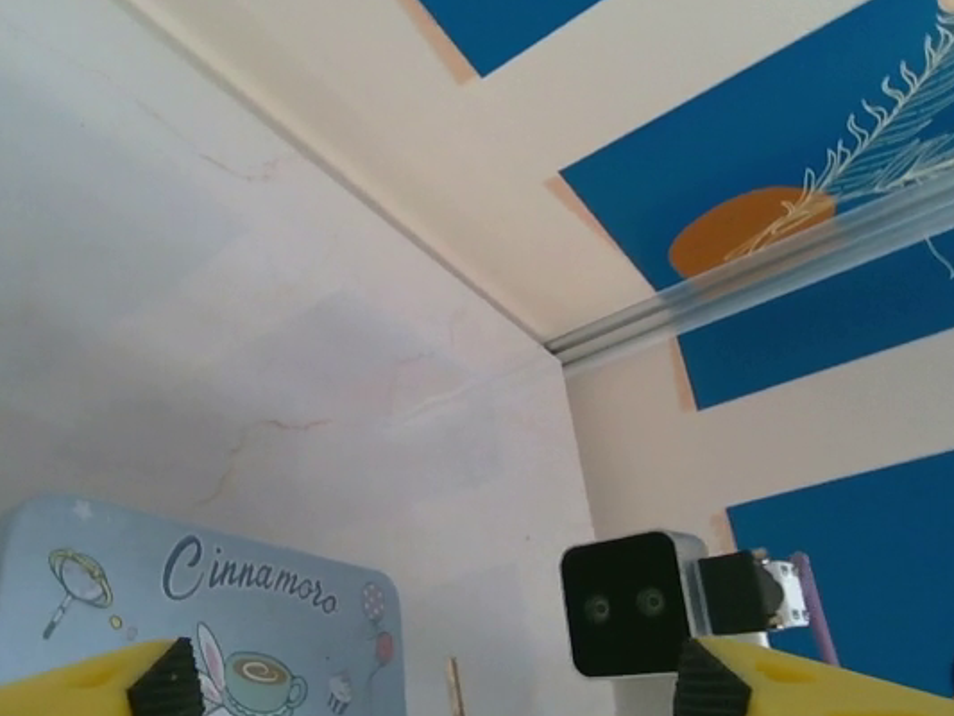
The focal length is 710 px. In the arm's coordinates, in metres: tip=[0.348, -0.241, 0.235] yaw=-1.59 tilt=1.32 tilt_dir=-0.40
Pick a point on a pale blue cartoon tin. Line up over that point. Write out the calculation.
Pale blue cartoon tin: at (210, 611)
Spot straight below the gripper: left of the image
Gap right in the image ~ 0.064 m
Gap up in the image ~ 0.060 m
Image right, in the arm's axes = (cos(yaw), sin(yaw)) = (cos(-1.59), sin(-1.59)) = (-0.019, -1.000)
Image up, in the arm's axes = (-sin(yaw), cos(yaw)) = (1.000, -0.019)
Move = gap right * image right + gap up * image up = 0.064 * (-0.019, -1.000) + 0.060 * (1.000, -0.019) = (0.059, -0.065) m
Goal = tip + move = (0.348, -0.241) + (0.059, -0.065) = (0.407, -0.306) m
Length of the move = sqrt(0.059**2 + (-0.065)**2) = 0.088 m
Already lined up (within 0.02 m)? 0.088 >= 0.02, so no
